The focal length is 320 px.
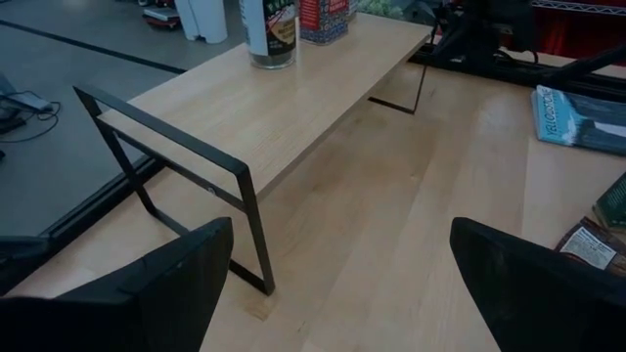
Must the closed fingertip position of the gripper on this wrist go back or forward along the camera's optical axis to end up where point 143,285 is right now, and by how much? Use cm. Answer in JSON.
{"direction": "back", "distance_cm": 4.7}

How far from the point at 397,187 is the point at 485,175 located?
0.132 metres

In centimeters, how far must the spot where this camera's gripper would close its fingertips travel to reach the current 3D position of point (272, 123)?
20.1

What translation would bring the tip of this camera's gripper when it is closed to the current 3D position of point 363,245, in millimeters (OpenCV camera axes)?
(46, 58, 259)

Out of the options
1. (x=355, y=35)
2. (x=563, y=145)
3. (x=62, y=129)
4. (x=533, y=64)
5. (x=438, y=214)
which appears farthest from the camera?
(x=62, y=129)

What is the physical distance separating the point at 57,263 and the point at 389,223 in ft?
1.273

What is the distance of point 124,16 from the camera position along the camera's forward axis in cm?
310.4

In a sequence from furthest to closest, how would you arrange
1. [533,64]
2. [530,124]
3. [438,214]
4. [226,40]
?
[226,40] → [533,64] → [530,124] → [438,214]

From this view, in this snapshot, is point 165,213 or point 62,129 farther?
point 62,129

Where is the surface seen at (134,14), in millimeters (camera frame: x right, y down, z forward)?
(-1802, -1647, 3125)

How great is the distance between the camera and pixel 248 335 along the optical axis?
29.9 centimetres

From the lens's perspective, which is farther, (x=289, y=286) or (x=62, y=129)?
(x=62, y=129)

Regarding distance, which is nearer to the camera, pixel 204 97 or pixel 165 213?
pixel 204 97

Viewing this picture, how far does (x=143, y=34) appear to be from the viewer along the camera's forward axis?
9.081ft

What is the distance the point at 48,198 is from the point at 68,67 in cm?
143.4

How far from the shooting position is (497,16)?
16.26 inches

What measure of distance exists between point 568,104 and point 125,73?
2.582 metres

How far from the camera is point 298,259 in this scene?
35.6 cm

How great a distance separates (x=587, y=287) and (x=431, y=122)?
51.1 centimetres

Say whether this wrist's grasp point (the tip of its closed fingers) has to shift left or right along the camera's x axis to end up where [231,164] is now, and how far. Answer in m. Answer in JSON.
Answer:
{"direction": "left", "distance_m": 0.065}

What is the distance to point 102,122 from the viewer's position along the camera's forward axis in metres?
0.297

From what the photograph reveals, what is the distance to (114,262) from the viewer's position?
1.166ft

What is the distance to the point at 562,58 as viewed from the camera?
2.305 ft

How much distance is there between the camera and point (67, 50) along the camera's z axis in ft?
8.386

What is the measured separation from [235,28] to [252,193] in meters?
3.094

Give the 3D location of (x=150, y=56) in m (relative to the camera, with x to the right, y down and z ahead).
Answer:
(-1.298, -0.967, 2.469)

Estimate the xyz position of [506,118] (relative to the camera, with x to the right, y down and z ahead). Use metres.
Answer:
(0.331, -0.105, 0.545)
